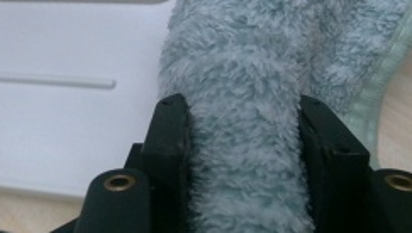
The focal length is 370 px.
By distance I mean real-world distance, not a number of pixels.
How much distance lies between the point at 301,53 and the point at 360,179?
0.110 feet

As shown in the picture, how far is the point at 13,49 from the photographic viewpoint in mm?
159

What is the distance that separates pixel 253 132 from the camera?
7.4 cm

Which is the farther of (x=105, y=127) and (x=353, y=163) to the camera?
(x=105, y=127)

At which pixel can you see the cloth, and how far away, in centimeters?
[270, 23], 8.6 centimeters

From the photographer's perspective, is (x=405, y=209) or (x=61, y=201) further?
(x=61, y=201)

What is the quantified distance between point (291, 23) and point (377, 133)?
6.0cm

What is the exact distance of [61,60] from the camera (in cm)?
15.4

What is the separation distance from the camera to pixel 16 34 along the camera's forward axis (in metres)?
0.162

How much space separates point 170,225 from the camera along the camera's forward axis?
6.6 cm

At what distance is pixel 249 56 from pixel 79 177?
0.081 metres

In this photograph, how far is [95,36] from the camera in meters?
0.158

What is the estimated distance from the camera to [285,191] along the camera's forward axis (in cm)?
6.9

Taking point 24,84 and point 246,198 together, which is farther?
point 24,84

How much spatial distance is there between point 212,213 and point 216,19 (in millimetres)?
46

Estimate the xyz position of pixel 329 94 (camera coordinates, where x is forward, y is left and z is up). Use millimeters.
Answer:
(101, -34, 6)

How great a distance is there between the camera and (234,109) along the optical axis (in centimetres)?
7.7

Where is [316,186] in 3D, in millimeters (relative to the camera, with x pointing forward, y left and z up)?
(70, -21, -13)
